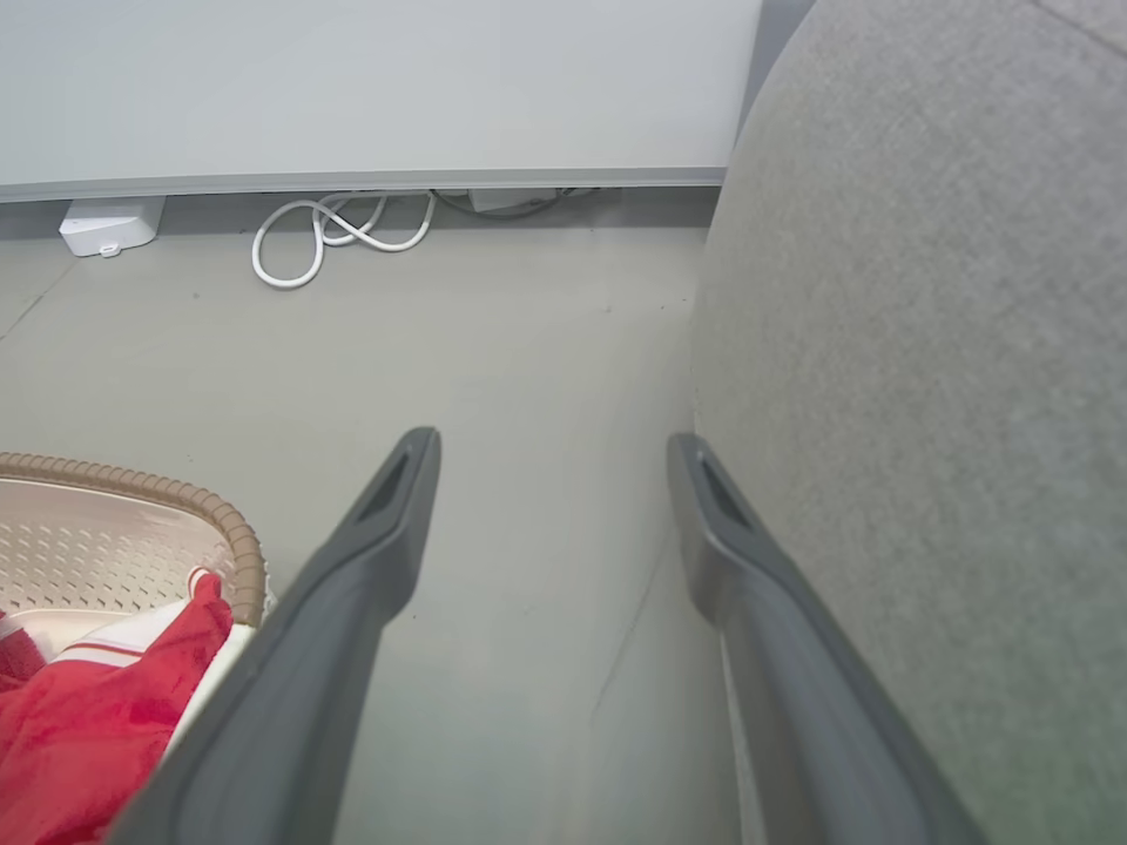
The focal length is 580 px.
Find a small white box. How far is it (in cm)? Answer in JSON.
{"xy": [110, 222], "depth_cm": 62.6}
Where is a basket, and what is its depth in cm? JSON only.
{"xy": [45, 470], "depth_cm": 26.4}
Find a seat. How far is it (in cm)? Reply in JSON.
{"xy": [986, 410], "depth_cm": 10.1}
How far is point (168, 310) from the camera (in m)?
0.575
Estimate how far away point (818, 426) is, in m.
0.156
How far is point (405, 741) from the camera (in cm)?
32.9
